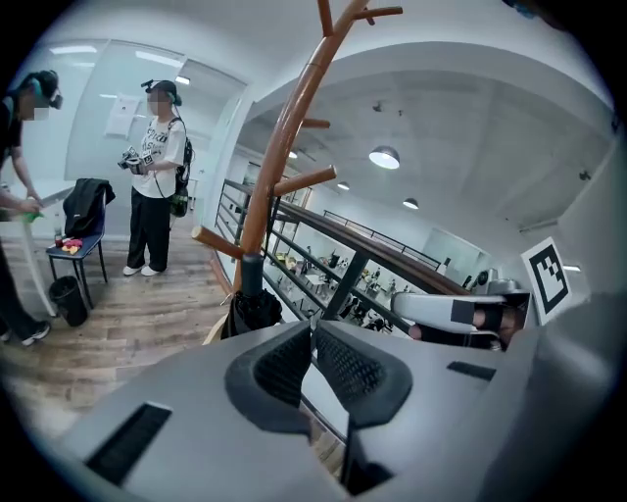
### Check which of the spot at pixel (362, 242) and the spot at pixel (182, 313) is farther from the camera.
That's the spot at pixel (182, 313).

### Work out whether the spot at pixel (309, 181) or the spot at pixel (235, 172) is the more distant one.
My answer is the spot at pixel (235, 172).

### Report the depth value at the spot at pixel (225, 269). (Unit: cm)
It's 159.0 centimeters away.

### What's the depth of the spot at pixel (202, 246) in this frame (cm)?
About 189.1 centimeters from the camera.

